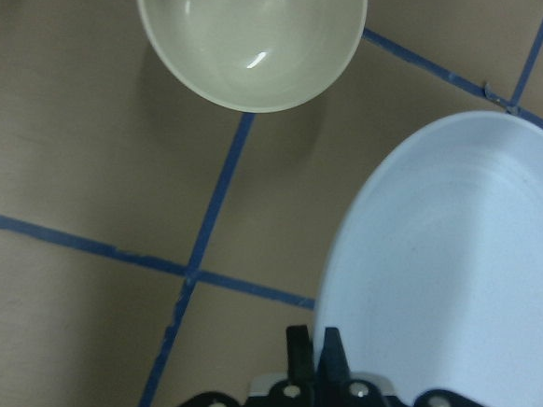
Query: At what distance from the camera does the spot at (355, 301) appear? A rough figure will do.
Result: 20 cm.
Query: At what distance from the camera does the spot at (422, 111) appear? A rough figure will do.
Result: 40 cm.
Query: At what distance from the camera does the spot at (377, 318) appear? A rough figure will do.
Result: 20 cm.
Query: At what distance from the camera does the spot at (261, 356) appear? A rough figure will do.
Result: 39 cm.
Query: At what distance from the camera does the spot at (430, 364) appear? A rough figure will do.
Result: 22 cm.
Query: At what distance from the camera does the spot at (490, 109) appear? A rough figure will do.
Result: 42 cm.
